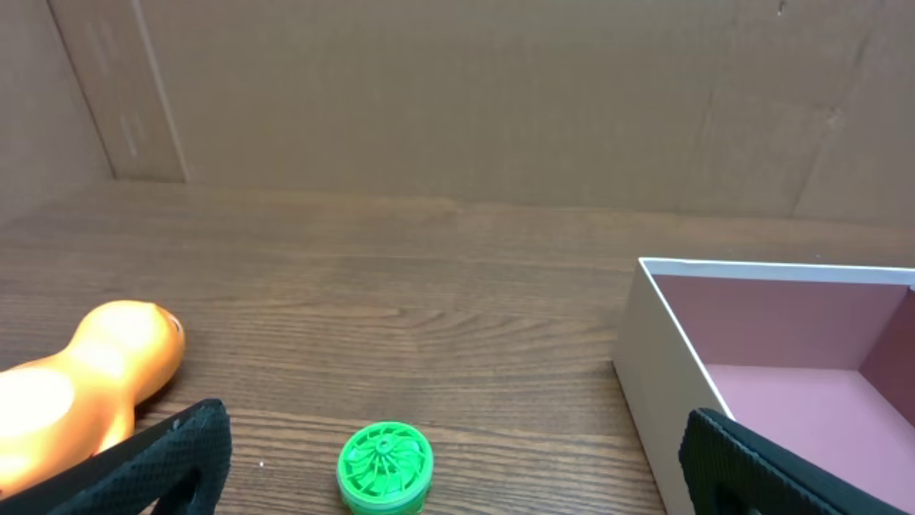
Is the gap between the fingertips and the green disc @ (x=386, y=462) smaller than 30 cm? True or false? true
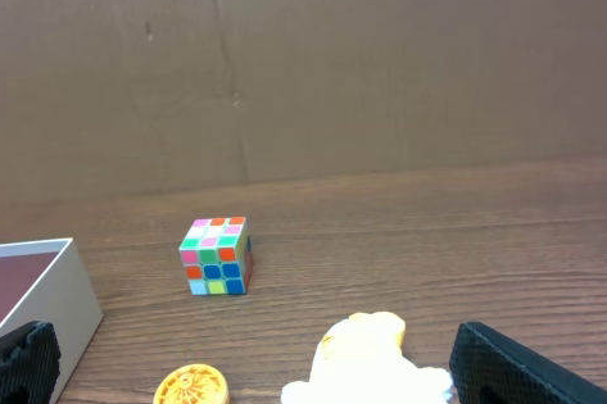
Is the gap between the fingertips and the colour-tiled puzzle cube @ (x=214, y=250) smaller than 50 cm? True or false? true
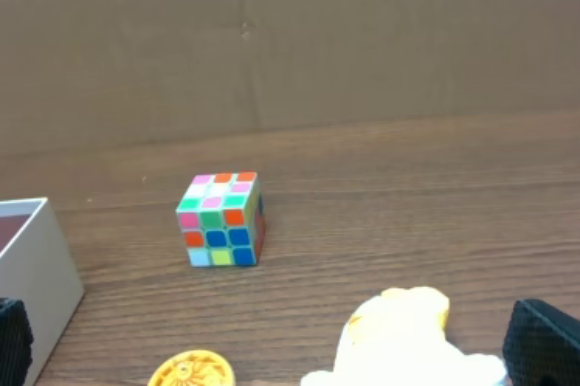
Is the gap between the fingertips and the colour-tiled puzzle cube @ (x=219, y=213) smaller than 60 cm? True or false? true
